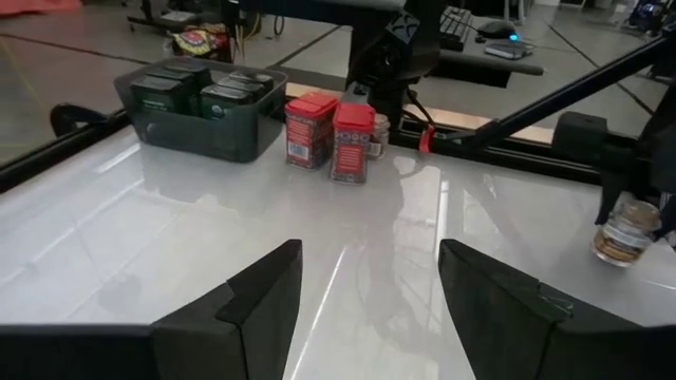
The distance between the lens and the jar at (623, 239) is 33.9 cm.
Lengthwise, the jar at (623, 239) comes in at around 7.0 cm.
